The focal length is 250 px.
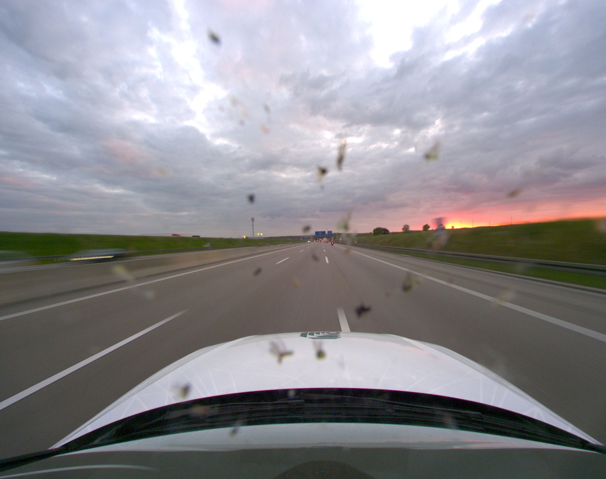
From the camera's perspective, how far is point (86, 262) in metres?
9.60

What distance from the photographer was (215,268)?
14922 millimetres

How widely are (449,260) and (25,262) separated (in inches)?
847

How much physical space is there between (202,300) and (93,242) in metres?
40.1

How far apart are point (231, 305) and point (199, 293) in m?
2.01

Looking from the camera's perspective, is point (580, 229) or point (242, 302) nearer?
point (242, 302)

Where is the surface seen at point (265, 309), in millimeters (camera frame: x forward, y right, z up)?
(5692, -853, -1573)

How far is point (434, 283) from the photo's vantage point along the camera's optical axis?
817 centimetres

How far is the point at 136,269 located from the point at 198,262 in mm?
5251

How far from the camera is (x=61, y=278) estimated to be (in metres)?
8.11

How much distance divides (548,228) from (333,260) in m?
12.8

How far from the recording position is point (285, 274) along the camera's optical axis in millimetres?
11396

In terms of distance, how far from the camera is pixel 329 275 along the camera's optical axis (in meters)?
10.7

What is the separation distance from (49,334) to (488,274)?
43.8ft

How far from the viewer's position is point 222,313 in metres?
5.36

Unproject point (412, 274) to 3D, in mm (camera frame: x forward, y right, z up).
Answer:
(10437, 4773, -1496)

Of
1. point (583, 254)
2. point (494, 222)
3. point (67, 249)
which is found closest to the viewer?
point (583, 254)

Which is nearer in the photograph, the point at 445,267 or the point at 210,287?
the point at 210,287

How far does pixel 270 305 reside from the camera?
233 inches

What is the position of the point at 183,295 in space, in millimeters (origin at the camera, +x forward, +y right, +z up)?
(7382, -3458, -1611)

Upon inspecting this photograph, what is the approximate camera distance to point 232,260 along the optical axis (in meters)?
20.6

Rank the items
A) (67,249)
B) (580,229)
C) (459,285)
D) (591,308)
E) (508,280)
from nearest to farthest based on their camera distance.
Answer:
(591,308)
(459,285)
(508,280)
(580,229)
(67,249)

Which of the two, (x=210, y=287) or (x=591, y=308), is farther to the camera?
(x=210, y=287)
